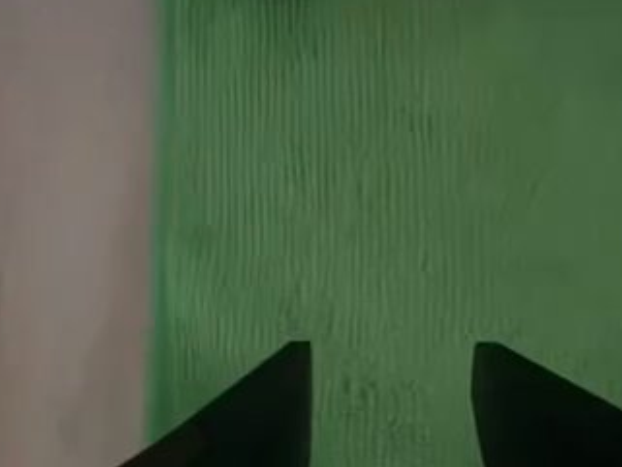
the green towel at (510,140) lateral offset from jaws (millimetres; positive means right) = 28
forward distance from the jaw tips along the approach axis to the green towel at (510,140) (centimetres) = 5.3
